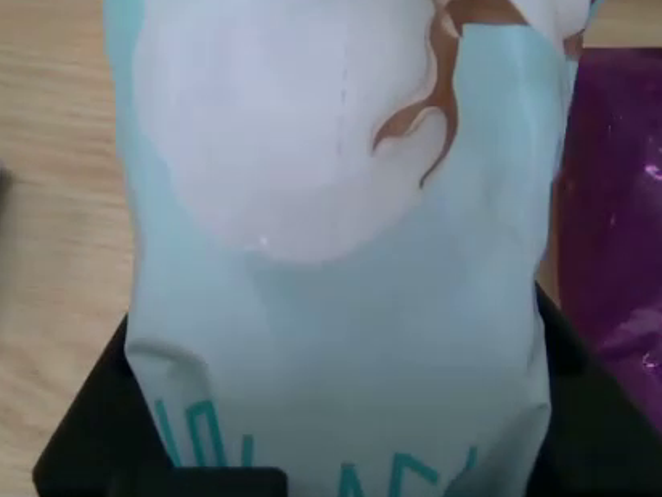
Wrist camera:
Depth difference? the spot at pixel (85, 7) vs. the spot at pixel (569, 216). Tell me briefly. -> Estimated 7.5 centimetres.
how far away is the spot at pixel (24, 451) from the camera in this shot
Tell me briefly. -> Looks like 20.6 centimetres.
Please report the distance between the lens and the spot at pixel (111, 291). Answer in a sentence. -> I'd estimate 22.7 centimetres.
I want to know how far the spot at pixel (28, 312) is from the camera. Tell me briefly. -> 22.1 centimetres.
Depth estimate for the spot at pixel (28, 219), please. Tell me briefly. -> Depth: 23.3 centimetres.
How far is the spot at pixel (638, 160) from me, looking through this camera? Tell me briefly. -> Somewhere near 18.2 centimetres.
